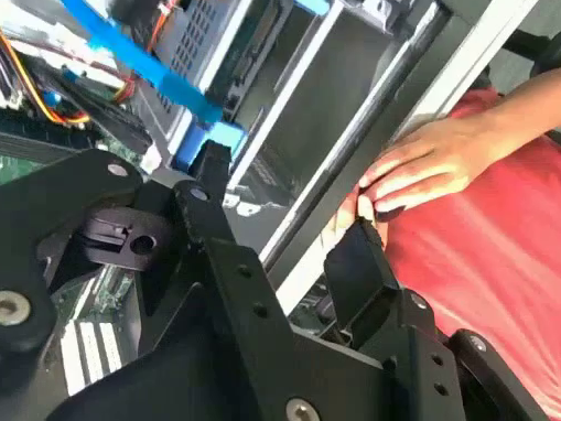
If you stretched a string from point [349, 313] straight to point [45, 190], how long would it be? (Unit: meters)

0.086 metres

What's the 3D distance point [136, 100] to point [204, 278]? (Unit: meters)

0.215 metres

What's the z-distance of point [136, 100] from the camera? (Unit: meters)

0.268 metres

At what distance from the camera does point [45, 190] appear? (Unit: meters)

0.083 metres

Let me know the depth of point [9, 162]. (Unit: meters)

0.308 metres

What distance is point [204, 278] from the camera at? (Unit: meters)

0.084 metres

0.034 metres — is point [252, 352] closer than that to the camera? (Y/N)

N

